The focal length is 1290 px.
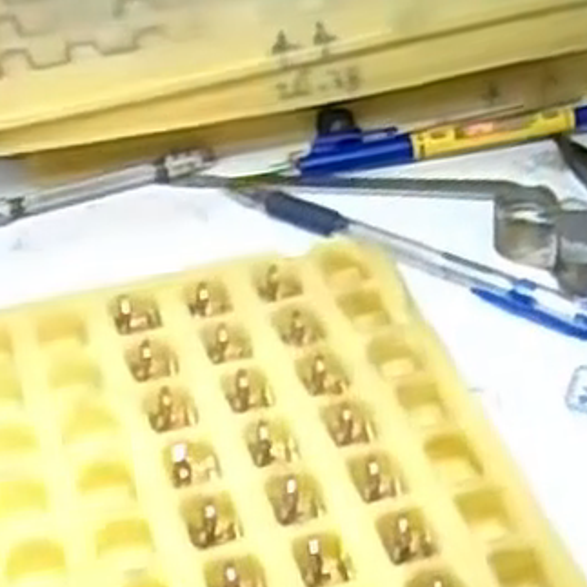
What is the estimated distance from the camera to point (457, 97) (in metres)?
0.560

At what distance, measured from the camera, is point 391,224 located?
49.6 cm

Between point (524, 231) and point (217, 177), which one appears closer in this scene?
point (524, 231)

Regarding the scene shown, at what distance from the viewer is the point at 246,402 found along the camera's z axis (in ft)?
1.353

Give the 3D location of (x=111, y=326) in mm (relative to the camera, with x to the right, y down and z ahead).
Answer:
(-61, 11, 441)

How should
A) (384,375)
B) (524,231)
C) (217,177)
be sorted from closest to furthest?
(384,375), (524,231), (217,177)

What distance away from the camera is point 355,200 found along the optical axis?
1.664ft

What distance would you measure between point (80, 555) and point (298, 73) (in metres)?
0.214

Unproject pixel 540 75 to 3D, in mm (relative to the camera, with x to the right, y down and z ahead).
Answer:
(109, -96, 568)

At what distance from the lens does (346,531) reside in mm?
371

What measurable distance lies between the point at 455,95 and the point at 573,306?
14.2 cm

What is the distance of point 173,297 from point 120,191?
8.8 cm

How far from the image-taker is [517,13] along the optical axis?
0.506m

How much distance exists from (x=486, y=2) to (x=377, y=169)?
0.263 ft

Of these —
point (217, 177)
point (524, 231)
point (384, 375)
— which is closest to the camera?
point (384, 375)

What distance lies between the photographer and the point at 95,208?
0.517 metres

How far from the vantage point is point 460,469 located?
15.65 inches

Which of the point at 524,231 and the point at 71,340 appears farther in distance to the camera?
the point at 524,231

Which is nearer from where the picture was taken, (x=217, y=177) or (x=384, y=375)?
(x=384, y=375)

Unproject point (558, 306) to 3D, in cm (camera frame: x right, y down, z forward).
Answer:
(9.5, 0.4, 45.7)

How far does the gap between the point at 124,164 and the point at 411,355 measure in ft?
0.536

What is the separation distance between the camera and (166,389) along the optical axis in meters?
0.417

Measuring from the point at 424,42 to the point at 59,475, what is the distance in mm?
224
